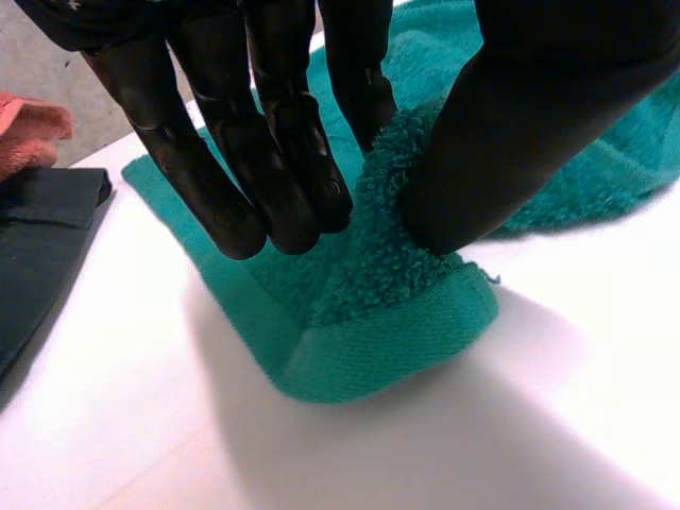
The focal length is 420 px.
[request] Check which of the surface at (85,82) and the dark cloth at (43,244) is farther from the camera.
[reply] the surface at (85,82)
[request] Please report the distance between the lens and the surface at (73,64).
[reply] It's roughly 49.8 cm from the lens.
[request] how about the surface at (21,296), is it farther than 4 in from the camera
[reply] yes
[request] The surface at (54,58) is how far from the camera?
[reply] The depth is 48.7 cm.
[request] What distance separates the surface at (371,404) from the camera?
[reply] 13.2 cm.
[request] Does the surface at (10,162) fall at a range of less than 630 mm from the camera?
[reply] yes
